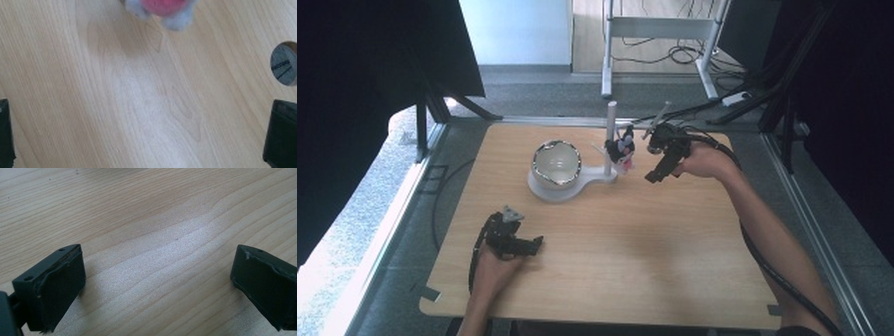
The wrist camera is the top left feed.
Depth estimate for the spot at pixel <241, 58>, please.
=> ~299 mm
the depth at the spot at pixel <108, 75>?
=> ~259 mm
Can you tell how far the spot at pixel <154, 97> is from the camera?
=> ~269 mm
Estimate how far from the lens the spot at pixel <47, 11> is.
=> ~248 mm
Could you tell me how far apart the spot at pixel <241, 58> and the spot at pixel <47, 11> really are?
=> ~204 mm
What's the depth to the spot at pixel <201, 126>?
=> ~280 mm
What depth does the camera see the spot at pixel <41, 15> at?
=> ~246 mm
